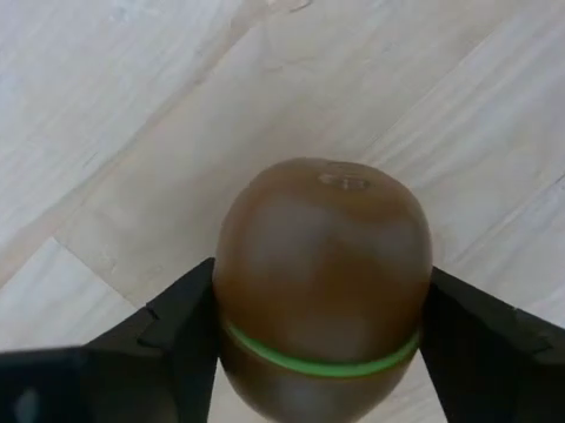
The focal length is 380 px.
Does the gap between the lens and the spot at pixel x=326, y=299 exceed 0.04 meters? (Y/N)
Y

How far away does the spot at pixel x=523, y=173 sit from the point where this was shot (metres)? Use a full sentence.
Along the camera's viewing axis, the spot at pixel x=523, y=173 is 0.115 meters out.

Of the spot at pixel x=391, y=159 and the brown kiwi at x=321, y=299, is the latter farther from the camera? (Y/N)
N

